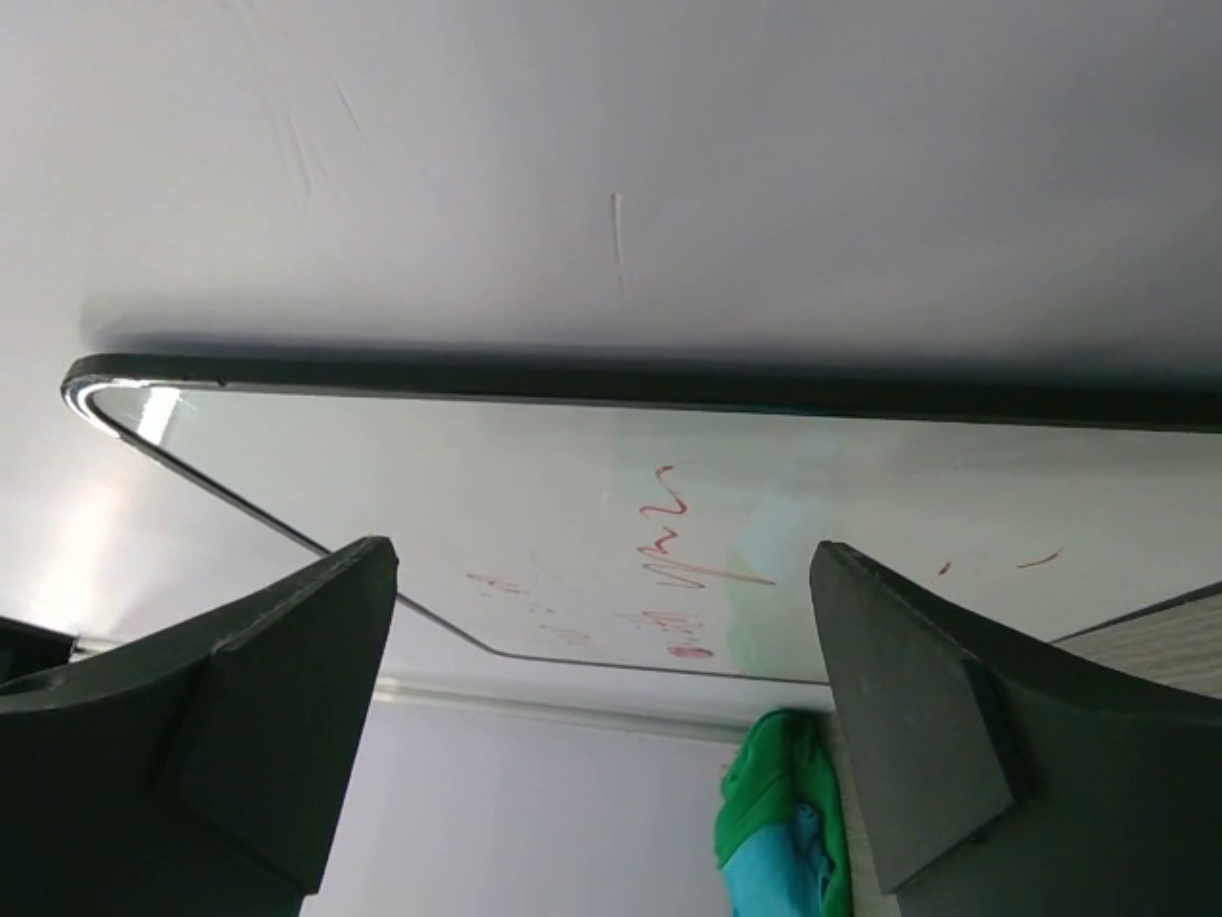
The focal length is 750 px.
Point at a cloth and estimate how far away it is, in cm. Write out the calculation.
Position in the image: (778, 835)
Endpoints: (716, 821), (840, 811)
Size in pixels = sqrt((840 - 716)**2 + (821 - 811)**2) = 124 px
Physical size ~ 10.8 cm
Depth = focal length * physical size / size in pixels = 750 * 10.8 / 124 = 65.3 cm
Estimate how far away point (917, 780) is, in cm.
9.7
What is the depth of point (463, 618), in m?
0.409
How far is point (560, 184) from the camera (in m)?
0.102
